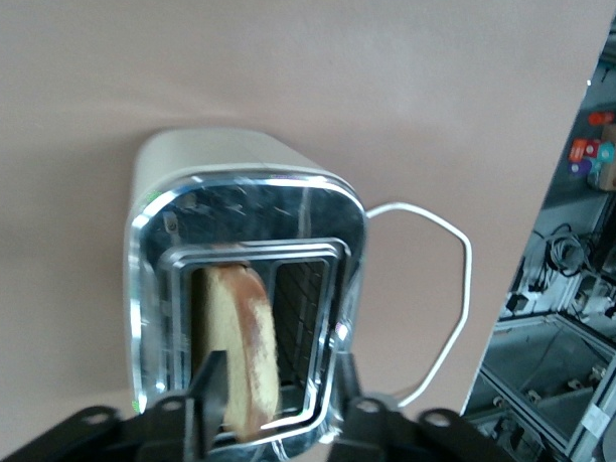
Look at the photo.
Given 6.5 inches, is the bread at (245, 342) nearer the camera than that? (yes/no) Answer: No
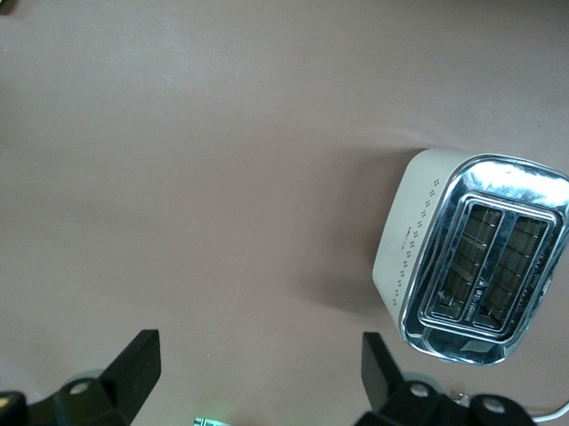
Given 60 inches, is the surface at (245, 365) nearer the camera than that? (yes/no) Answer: Yes
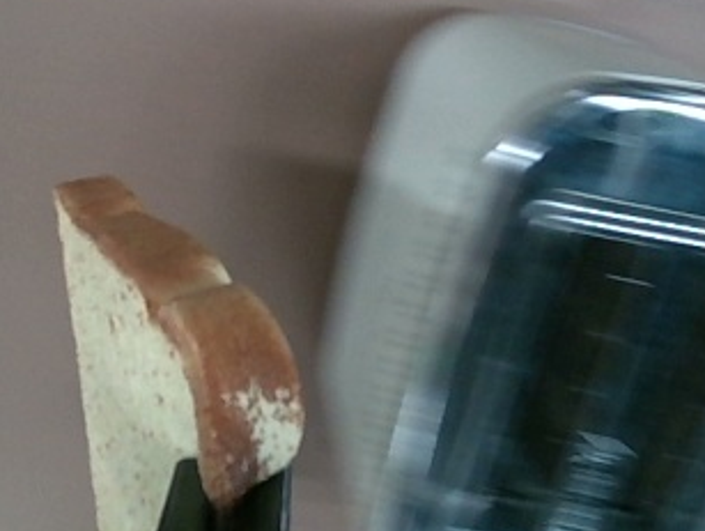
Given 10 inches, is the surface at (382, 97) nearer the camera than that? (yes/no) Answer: No
